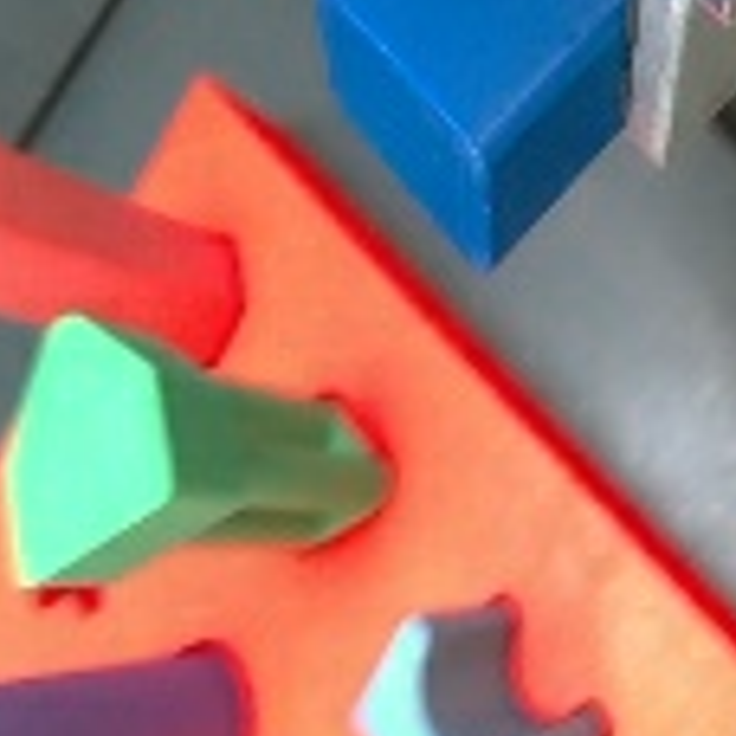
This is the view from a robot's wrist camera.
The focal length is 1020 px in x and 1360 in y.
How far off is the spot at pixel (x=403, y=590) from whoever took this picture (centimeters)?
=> Approximately 29.2 centimeters.
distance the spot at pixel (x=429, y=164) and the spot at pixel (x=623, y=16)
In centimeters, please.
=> It's about 3.0 centimeters.
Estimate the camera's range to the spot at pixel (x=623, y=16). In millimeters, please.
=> Around 130 millimeters.
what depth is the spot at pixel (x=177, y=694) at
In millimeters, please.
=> I'd say 293 millimeters.
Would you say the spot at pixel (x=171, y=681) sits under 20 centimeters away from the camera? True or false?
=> false
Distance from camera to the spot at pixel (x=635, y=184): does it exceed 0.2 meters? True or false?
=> true
